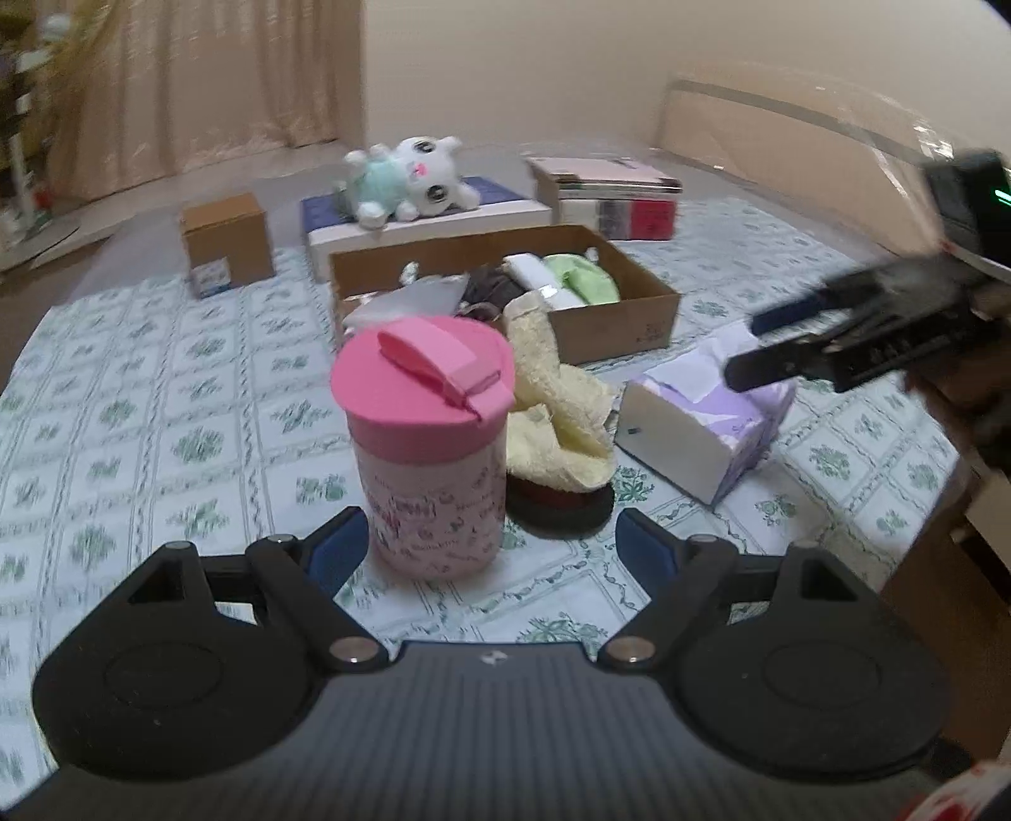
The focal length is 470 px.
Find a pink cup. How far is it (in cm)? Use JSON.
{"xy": [423, 391], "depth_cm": 20.8}
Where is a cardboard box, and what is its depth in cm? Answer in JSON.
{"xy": [226, 240], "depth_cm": 54.0}
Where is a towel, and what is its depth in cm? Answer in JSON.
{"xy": [553, 437], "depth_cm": 31.2}
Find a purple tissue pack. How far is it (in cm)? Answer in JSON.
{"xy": [682, 423], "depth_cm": 30.5}
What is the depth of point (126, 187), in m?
1.461
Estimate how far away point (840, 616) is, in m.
0.056
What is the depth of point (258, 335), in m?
0.482
